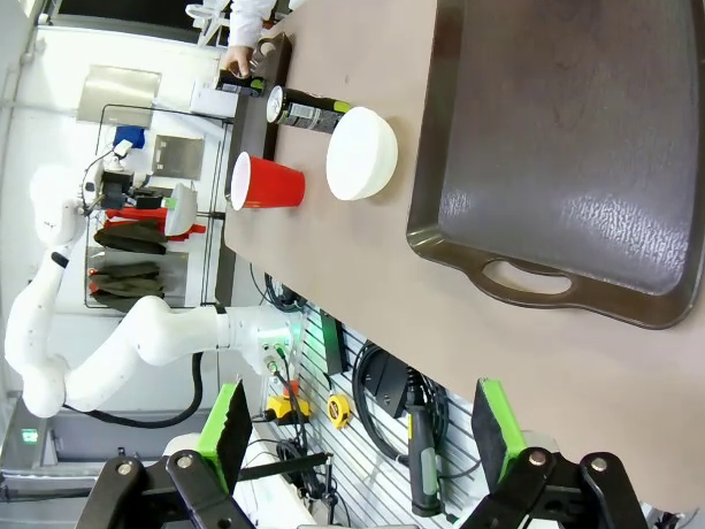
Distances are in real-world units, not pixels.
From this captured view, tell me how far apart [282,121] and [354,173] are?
151mm

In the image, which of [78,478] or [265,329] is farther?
[78,478]

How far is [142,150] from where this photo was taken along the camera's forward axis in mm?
3539

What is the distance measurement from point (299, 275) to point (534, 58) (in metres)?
0.51

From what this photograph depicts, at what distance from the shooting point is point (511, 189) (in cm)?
34.2

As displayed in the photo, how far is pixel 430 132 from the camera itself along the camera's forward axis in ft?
1.33

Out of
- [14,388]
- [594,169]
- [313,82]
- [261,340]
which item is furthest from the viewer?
[14,388]

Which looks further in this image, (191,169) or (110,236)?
(191,169)

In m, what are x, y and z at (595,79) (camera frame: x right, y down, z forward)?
(0.189, -0.145, 0.264)

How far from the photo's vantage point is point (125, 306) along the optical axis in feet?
12.22

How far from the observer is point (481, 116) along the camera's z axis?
1.213 feet

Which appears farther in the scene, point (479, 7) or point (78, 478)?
point (78, 478)

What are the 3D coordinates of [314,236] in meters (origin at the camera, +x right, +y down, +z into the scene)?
(-0.061, -0.045, 0.668)

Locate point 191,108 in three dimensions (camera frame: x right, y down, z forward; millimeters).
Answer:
(-1536, -1496, 3601)

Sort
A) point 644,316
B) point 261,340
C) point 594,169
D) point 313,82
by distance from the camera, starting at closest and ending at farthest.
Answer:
1. point 644,316
2. point 594,169
3. point 313,82
4. point 261,340

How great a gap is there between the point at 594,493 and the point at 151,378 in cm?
494.9

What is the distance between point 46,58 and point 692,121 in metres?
4.46

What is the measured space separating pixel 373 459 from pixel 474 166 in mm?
595

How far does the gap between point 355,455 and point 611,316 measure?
0.68 meters

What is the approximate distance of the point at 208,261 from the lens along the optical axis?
13.984 ft

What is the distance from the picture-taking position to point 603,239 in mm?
266

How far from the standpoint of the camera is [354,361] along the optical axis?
2.522 feet

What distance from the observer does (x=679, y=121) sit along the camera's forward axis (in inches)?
8.23
